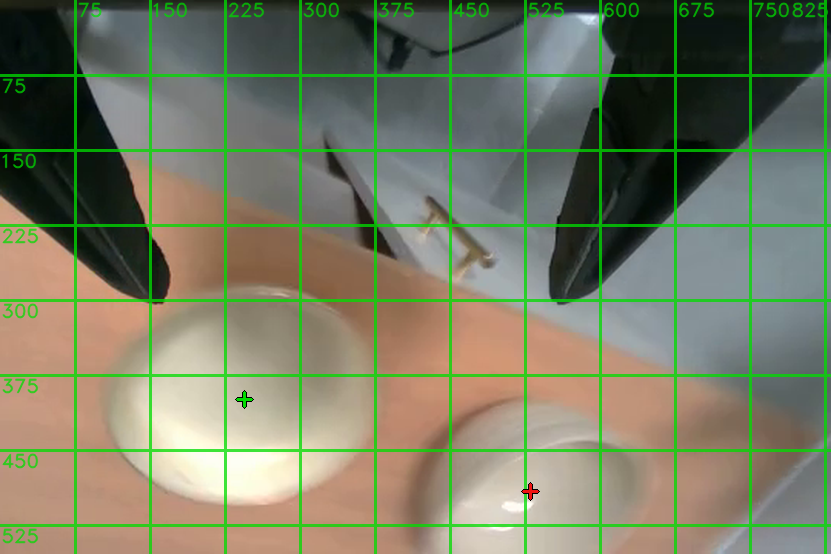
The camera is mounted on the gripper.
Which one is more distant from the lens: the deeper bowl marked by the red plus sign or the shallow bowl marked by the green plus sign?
The deeper bowl.
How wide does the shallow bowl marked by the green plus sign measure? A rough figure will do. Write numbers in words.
Fifteen centimetres.
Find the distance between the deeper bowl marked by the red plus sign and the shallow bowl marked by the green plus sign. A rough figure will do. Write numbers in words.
Twenty-two centimetres.
